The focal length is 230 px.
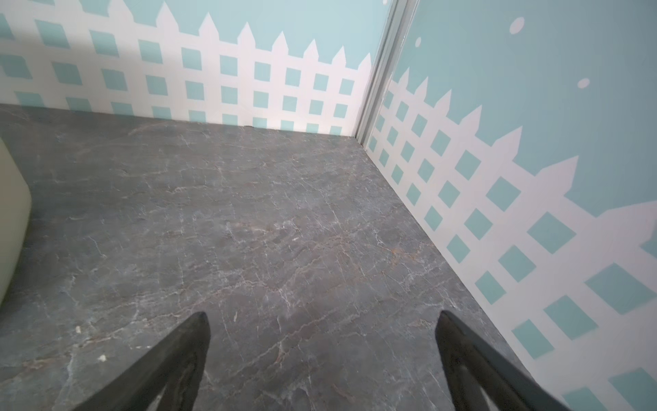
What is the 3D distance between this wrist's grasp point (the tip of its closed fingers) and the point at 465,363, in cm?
5.0

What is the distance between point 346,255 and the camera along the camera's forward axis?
276mm

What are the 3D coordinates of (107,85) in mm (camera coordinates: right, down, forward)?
(-383, -187, 406)

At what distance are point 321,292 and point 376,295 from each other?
6.1 cm

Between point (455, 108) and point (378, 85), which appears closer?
point (455, 108)

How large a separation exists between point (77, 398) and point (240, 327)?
0.319 ft

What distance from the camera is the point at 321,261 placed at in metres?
0.260

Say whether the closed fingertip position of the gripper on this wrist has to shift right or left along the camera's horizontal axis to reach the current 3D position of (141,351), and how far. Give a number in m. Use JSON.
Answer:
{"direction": "left", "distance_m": 0.131}

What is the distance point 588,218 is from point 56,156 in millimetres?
585

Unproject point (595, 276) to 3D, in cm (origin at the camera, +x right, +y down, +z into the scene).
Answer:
(24.7, 6.6, 20.8)

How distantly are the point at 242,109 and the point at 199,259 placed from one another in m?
0.363

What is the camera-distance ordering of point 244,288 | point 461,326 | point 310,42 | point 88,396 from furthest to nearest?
1. point 310,42
2. point 244,288
3. point 88,396
4. point 461,326

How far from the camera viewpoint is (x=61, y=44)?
0.359m

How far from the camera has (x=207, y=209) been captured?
0.278m

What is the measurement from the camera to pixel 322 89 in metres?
0.519

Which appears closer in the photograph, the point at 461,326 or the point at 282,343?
the point at 461,326

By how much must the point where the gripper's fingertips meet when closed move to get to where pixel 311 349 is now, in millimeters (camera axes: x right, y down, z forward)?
(-10, 67, 98)

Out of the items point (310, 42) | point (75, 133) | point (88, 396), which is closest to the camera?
point (88, 396)

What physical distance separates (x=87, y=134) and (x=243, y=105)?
0.253 meters

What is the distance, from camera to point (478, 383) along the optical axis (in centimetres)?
7.0

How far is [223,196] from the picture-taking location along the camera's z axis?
30.0cm

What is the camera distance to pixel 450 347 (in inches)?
3.37

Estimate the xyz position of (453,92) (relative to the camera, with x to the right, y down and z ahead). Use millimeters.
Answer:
(193, -147, 340)

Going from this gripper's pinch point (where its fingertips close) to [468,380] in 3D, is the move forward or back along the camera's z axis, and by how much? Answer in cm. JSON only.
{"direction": "back", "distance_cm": 1.9}

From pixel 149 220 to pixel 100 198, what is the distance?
6.4 cm

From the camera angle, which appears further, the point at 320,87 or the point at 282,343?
the point at 320,87

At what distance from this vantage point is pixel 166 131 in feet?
1.251
